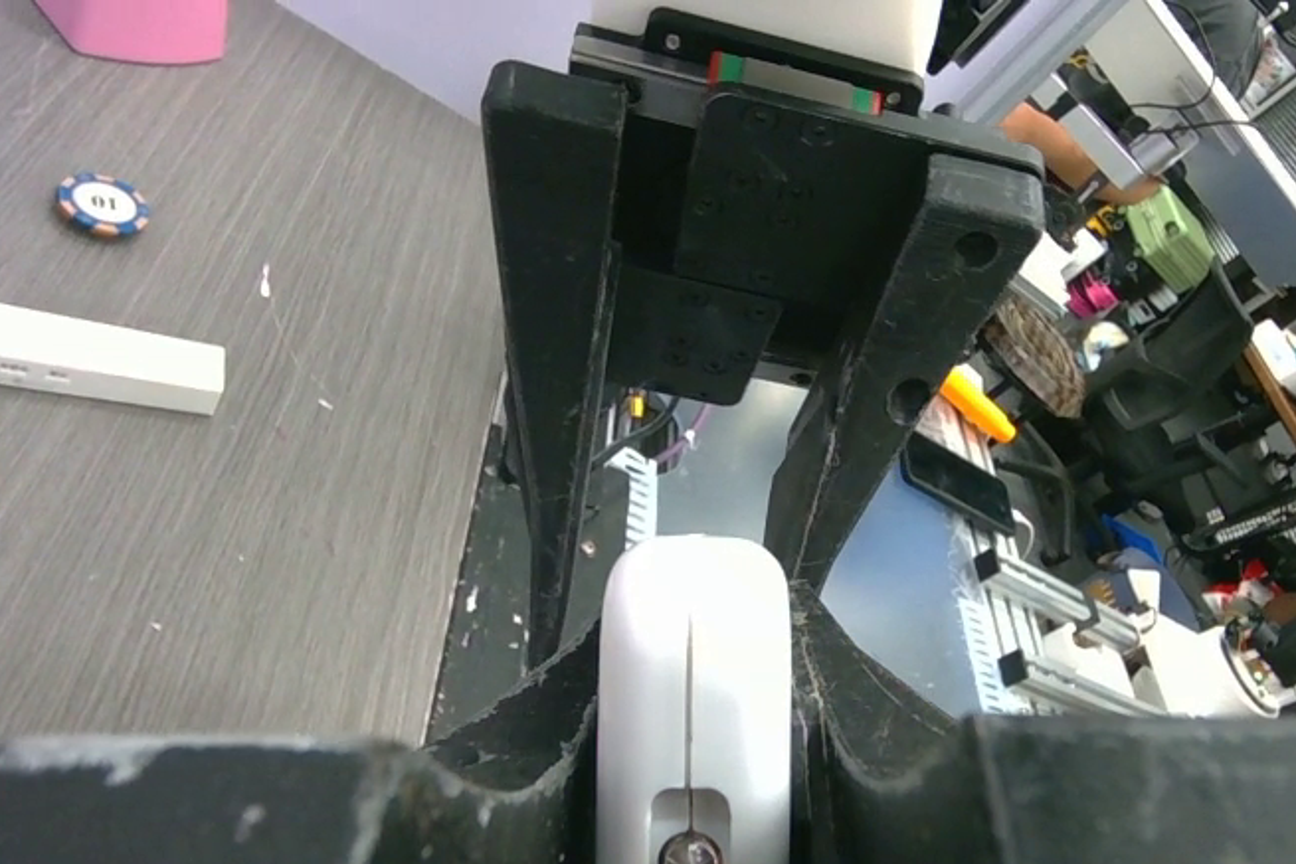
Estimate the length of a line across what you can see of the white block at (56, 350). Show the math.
Physical size ≈ 3.5 cm
Edges: (49, 391), (63, 317)
Apparent size = √((63 - 49)² + (391 - 317)²) = 75 px
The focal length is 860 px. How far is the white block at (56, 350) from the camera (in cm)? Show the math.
Depth = focal length · physical size / apparent size = 860 · 3.5 / 75 = 40.1 cm
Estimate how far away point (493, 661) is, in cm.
47.0
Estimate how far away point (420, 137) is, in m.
0.674
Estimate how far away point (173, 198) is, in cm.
49.9
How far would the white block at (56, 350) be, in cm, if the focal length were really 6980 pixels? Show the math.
Depth = focal length · physical size / apparent size = 6980 · 3.5 / 75 = 325.7 cm
